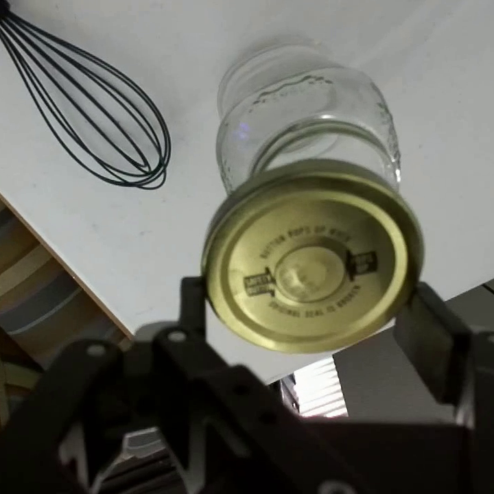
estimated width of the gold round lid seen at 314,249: 0.065 m.
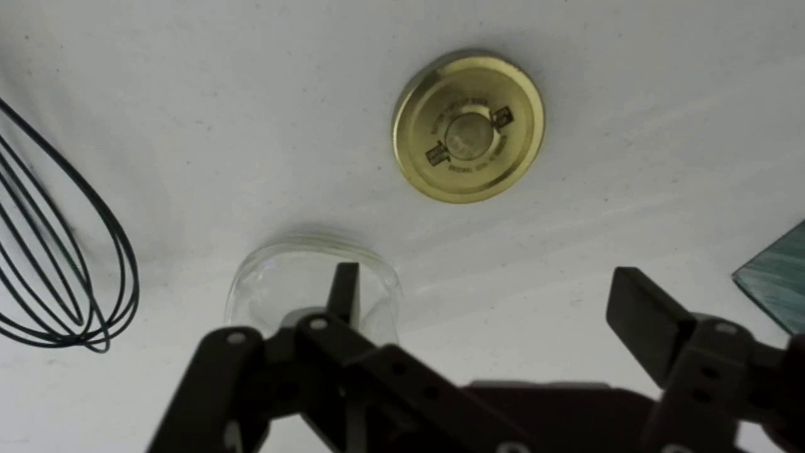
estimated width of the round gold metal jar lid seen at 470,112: 0.066 m.
